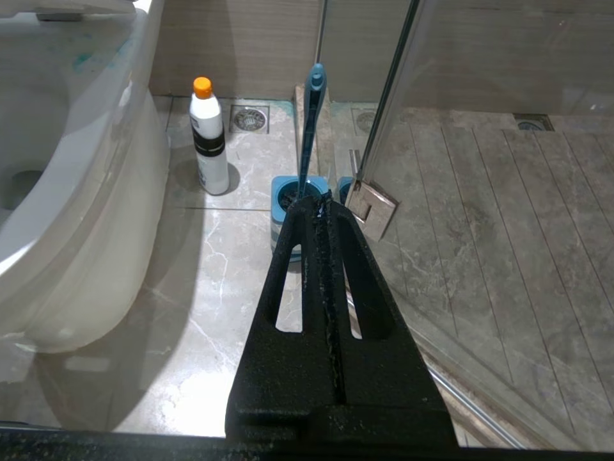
the cleaner bottle seen at <208, 137> observed depth (mm) = 740
depth at point <458, 106> (mm) = 380
nearer the camera, point <159, 92> or point <483, 235> = point <483, 235>
point <510, 121> camera depth (mm) = 362
distant one of point <270, 23>, point <403, 230> = point <270, 23>
point <494, 68> distance from lens (mm) = 341
